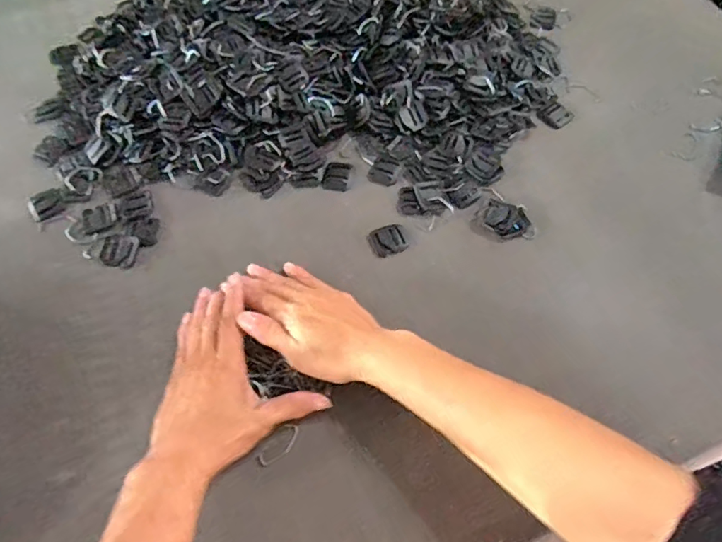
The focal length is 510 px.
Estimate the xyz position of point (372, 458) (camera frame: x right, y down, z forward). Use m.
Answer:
(0.009, 0.144, 0.390)

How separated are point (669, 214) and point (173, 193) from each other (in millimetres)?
504

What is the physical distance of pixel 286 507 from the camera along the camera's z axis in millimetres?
381

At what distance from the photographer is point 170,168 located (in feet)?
1.768

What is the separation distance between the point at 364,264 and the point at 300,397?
0.461 ft

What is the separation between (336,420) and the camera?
0.403 metres

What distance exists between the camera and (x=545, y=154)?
0.544m

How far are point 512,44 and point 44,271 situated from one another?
0.558m

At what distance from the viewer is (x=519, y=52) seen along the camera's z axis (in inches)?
23.68

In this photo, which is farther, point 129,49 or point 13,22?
point 13,22

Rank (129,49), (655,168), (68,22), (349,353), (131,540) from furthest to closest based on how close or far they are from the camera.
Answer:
(68,22), (129,49), (655,168), (349,353), (131,540)

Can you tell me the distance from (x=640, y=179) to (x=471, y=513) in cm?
38.0

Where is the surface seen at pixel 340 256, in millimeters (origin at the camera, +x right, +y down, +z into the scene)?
(-19, -14, 484)

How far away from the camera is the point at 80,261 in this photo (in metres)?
0.489

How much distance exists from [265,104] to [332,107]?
7.1 cm

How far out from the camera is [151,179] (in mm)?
536

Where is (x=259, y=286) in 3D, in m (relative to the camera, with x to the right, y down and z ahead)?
(-0.086, 0.013, 0.442)

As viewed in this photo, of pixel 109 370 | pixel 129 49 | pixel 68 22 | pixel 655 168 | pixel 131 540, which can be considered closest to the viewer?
pixel 131 540

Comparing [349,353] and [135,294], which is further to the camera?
[135,294]

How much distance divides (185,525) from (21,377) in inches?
7.73

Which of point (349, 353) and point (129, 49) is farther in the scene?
point (129, 49)

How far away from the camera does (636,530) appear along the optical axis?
10.63 inches

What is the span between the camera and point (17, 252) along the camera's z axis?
493mm
